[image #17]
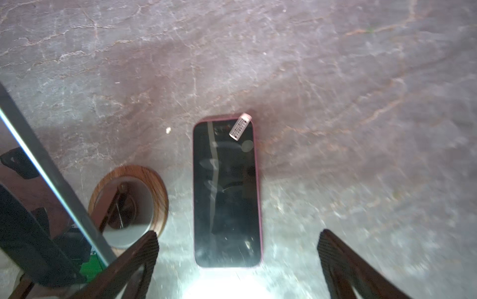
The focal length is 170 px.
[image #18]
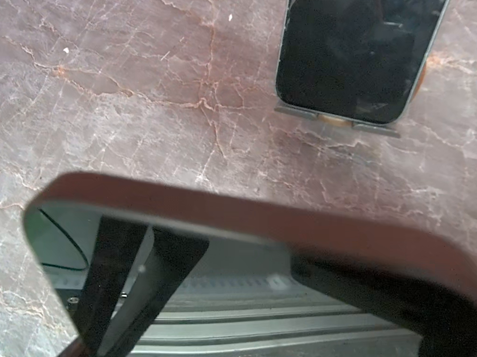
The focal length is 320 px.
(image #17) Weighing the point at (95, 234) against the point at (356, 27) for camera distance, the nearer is the point at (95, 234).
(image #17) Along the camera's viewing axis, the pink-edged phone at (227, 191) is 18 centimeters out.
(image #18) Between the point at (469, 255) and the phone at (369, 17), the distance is 12 centimeters.
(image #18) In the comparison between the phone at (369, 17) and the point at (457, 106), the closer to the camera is the phone at (369, 17).
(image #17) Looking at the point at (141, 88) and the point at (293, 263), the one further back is the point at (141, 88).
